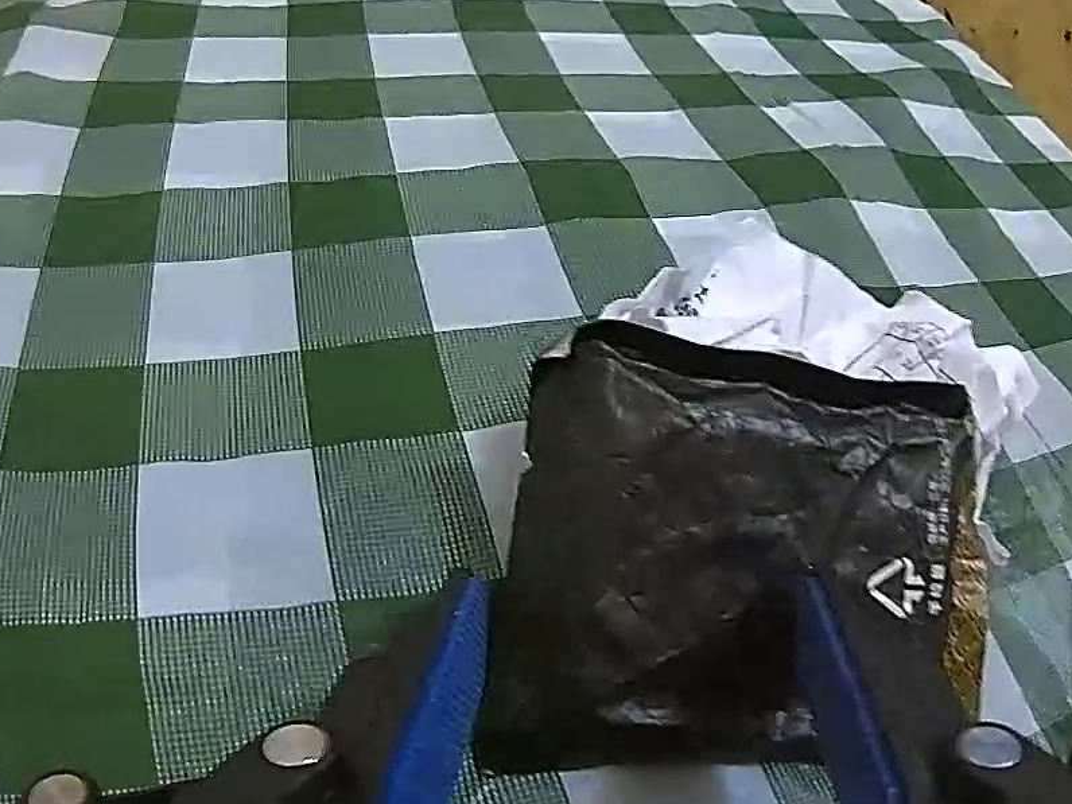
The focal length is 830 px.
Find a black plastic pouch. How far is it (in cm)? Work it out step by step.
Location: (687, 477)
Edge pixels: (721, 759), (772, 354)
Size in pixels = √((772 − 721)² + (759 − 354)²) = 408 px
True size ≈ 6.3 cm
Distance = focal length × true size ÷ size in pixels = 830 × 6.3 ÷ 408 = 12.8 cm
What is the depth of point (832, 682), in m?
0.10
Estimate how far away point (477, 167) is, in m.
0.21
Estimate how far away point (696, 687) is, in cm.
11.7
